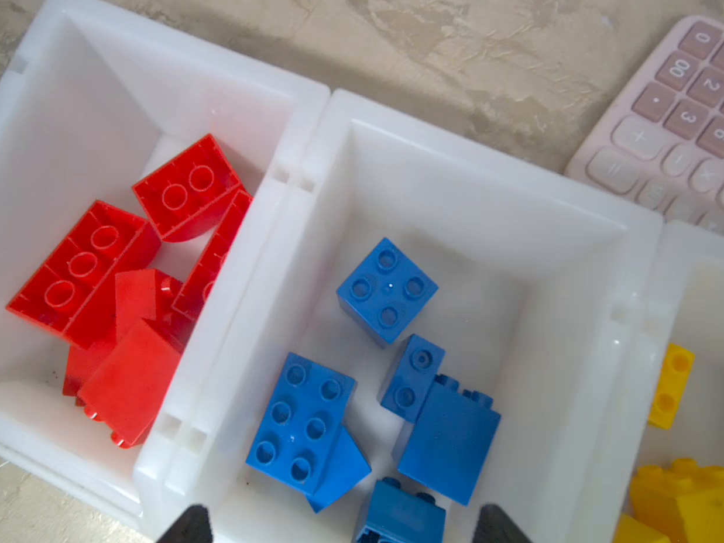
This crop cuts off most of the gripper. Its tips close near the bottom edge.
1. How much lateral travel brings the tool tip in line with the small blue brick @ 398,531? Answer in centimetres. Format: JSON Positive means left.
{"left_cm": -2.4}
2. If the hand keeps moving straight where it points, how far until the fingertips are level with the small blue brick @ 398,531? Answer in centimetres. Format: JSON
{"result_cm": 4.2}
